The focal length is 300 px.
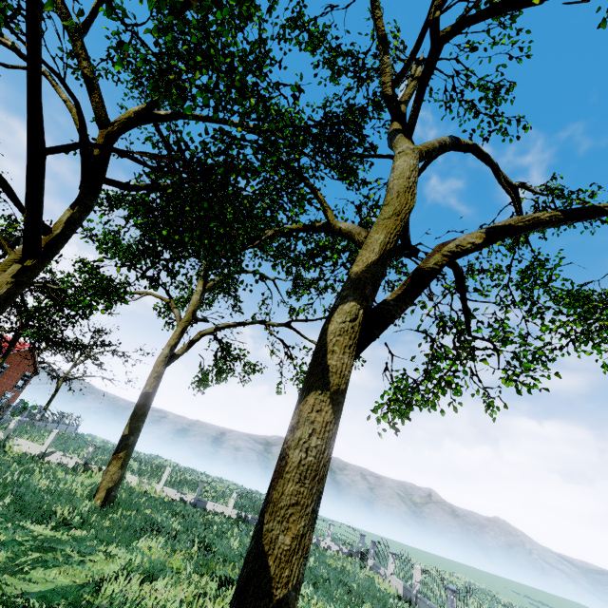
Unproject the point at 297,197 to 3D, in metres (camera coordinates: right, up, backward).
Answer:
(-0.17, 3.02, -8.58)

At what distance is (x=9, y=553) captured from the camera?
1036 cm

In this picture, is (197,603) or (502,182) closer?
(197,603)

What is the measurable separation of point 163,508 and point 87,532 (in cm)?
924

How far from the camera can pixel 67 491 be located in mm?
16719

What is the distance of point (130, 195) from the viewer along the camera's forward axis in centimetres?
1062

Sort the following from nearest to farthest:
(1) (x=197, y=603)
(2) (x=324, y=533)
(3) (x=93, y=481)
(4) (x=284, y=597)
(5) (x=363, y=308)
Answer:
(4) (x=284, y=597)
(5) (x=363, y=308)
(1) (x=197, y=603)
(3) (x=93, y=481)
(2) (x=324, y=533)

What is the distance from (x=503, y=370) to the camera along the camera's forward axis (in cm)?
931

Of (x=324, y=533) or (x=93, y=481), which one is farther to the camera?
(x=324, y=533)

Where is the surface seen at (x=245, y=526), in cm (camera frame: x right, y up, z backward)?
(-486, -1851, -2527)

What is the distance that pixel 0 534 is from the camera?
37.3 feet

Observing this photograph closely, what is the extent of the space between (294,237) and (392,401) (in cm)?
683

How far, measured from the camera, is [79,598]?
930cm

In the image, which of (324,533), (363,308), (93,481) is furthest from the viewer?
(324,533)

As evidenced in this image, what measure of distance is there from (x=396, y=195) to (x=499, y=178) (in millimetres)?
8940

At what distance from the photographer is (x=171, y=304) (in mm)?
26328

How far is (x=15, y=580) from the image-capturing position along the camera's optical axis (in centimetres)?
907

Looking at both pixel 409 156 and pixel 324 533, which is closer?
pixel 409 156

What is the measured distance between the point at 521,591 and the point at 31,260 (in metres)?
76.3

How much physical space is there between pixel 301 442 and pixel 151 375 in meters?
19.9

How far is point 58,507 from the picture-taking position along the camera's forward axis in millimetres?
15000

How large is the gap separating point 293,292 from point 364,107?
27994 millimetres

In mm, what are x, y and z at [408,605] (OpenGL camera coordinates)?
(6480, -18790, -18938)
